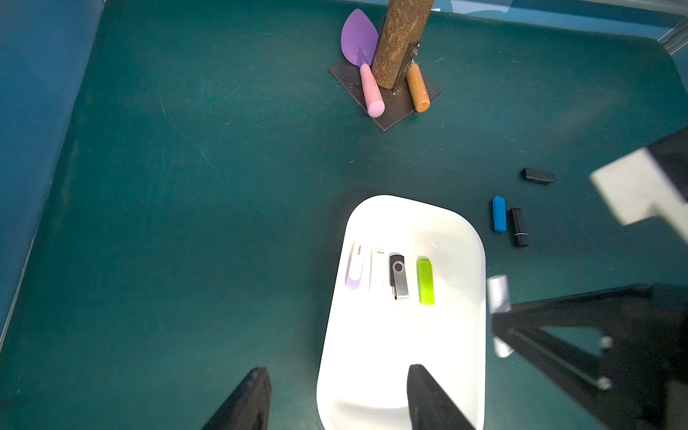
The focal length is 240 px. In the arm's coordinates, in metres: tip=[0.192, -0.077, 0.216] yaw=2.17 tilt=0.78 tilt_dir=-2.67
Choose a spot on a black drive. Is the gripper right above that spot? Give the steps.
Black drive: at (518, 226)
Spot straight below the gripper: (319, 324)
Error right in the image ≈ 0.289 m
Error up in the image ≈ 0.124 m
Image right, in the arm's axes = (cos(yaw), sin(yaw)) = (cos(2.17), sin(2.17)) = (-0.564, 0.826)
Image up, in the arm's axes = (-sin(yaw), cos(yaw)) = (-0.826, -0.564)
Move = error right * image right + error up * image up = 0.289 * (-0.564, 0.826) + 0.124 * (-0.826, -0.564) = (-0.265, 0.169) m
New position = tip + move = (0.192, -0.077) + (-0.265, 0.169) = (-0.073, 0.092) m
Length of the move = sqrt((-0.265)^2 + 0.169^2) = 0.314 m
Lined up (within 0.02 m)? 0.314 >= 0.02, so no
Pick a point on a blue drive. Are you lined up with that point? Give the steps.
Blue drive: at (498, 214)
Spot straight below the gripper: (319, 324)
Error right in the image ≈ 0.261 m
Error up in the image ≈ 0.140 m
Image right, in the arm's axes = (cos(yaw), sin(yaw)) = (cos(2.17), sin(2.17)) = (-0.564, 0.826)
Image up, in the arm's axes = (-sin(yaw), cos(yaw)) = (-0.826, -0.564)
Move = error right * image right + error up * image up = 0.261 * (-0.564, 0.826) + 0.140 * (-0.826, -0.564) = (-0.263, 0.137) m
New position = tip + move = (0.192, -0.077) + (-0.263, 0.137) = (-0.071, 0.060) m
Length of the move = sqrt((-0.263)^2 + 0.137^2) = 0.297 m
Lined up (within 0.02 m)? 0.297 >= 0.02, so no
